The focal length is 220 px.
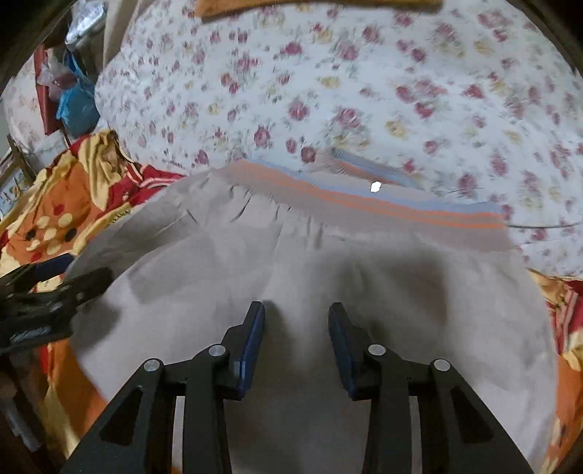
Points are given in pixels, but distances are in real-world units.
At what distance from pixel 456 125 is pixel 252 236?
26.0 centimetres

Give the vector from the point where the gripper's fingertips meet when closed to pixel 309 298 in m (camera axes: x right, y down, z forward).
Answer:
(0.008, -0.006, 0.008)

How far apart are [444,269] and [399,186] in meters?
0.10

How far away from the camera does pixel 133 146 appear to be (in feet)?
1.18

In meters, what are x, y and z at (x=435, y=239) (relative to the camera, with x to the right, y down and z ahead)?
(0.124, -0.009, 0.171)

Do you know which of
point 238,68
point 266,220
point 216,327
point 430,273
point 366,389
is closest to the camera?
point 366,389

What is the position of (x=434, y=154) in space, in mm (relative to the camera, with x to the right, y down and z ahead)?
(154, -106, 198)

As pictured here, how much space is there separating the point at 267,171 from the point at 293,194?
4.9 centimetres

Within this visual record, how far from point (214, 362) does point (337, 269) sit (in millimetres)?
106

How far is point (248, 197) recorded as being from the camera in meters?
0.21

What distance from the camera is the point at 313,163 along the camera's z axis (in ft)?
0.81

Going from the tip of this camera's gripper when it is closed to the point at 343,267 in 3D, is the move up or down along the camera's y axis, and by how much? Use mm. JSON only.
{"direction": "up", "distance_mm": 24}

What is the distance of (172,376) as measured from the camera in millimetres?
64

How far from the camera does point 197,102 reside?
0.928 feet

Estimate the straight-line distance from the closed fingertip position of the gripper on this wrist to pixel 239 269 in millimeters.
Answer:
54

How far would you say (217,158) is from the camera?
11.73 inches

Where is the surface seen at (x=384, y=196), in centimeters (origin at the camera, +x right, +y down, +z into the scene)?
(9.0, -5.4, 21.0)

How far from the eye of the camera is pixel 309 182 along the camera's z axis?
239 millimetres

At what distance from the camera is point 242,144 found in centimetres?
27.5

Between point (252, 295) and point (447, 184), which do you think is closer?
point (252, 295)

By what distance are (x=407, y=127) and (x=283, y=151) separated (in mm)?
153

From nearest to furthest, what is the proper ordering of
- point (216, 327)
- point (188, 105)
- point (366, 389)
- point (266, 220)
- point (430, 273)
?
point (366, 389) < point (216, 327) < point (430, 273) < point (266, 220) < point (188, 105)

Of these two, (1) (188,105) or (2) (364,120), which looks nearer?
(2) (364,120)

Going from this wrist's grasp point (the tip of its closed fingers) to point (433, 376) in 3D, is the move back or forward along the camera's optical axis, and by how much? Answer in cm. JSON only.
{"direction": "back", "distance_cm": 6.9}

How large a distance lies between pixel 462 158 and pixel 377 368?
246 millimetres

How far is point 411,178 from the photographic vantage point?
216mm
